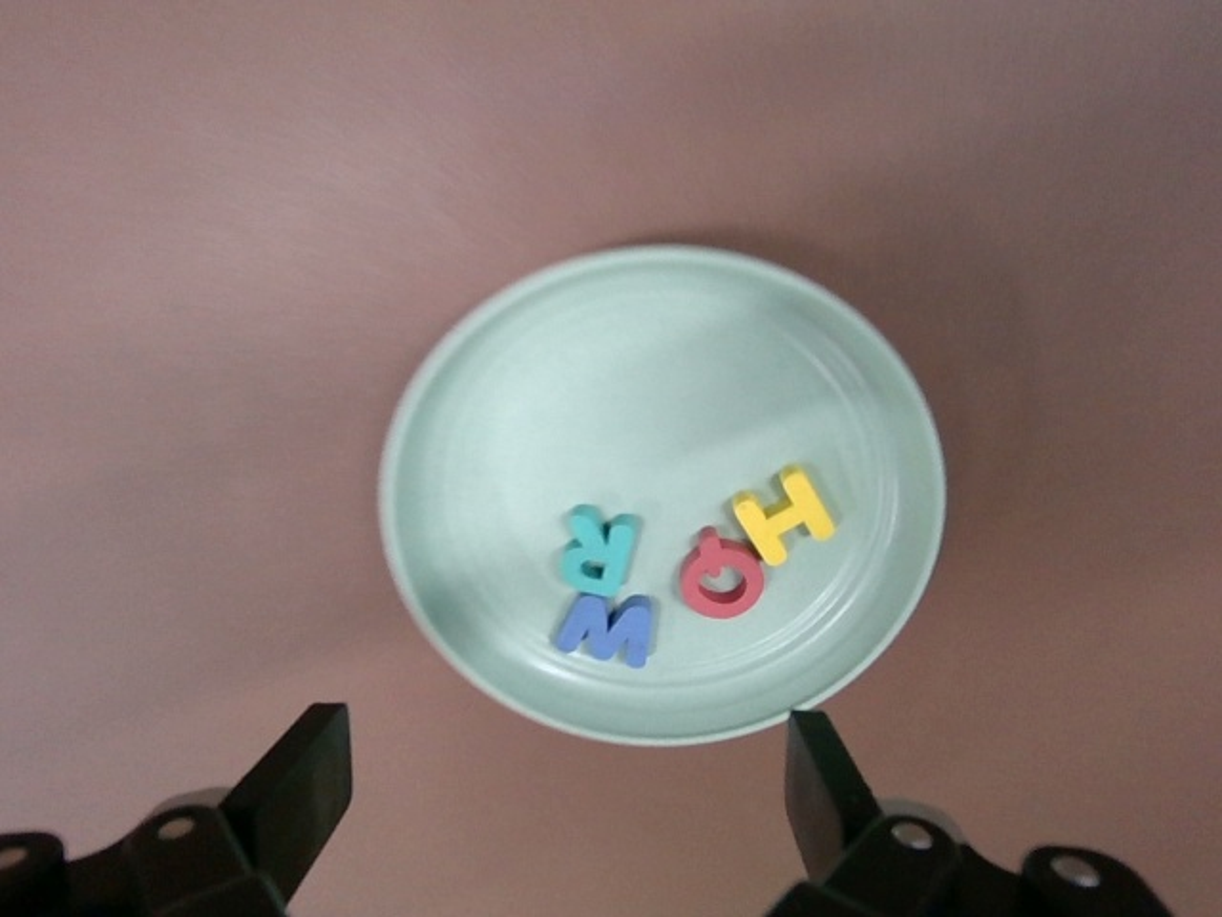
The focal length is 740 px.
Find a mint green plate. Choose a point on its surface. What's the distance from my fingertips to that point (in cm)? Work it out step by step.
Where the fingertips would meet: pixel (570, 746), depth ≈ 16.4 cm
Mint green plate: pixel (646, 383), depth ≈ 26.6 cm
Forward = object depth - fingertip depth = 26.6 - 16.4 = 10.2 cm
Right of the fingertips ≈ 2.1 cm
Down from the fingertips ≈ -9.2 cm
Straight-line distance = √(forward² + right² + down²) = √(10.2² + 2.1² + (-9.2)²) = 13.9 cm
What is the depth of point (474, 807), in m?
0.364
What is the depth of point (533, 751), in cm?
34.8
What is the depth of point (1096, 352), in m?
0.259
